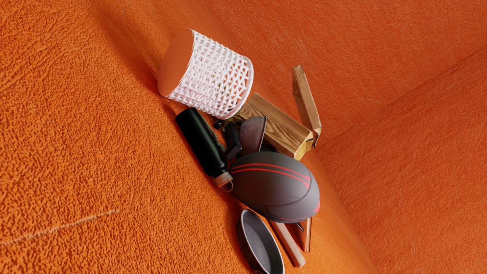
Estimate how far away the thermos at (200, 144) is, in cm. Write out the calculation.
Edges: (184, 110), (231, 191)
True size parallel to the image plane: about 23.7 cm
Size in the image = sqrt((231 - 184)^2 + (191 - 110)^2) = 94 px
Focal length: about 350 px
Distance = focal length * true size / size in the image = 350 * 23.7 / 94 = 88.2 cm
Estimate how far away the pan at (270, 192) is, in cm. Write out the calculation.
Edges: (231, 190), (313, 190)
True size parallel to the image plane: about 26.0 cm
Size in the image = 313 - 231 = 82 px
Distance = focal length * true size / size in the image = 350 * 26.0 / 82 = 111.0 cm
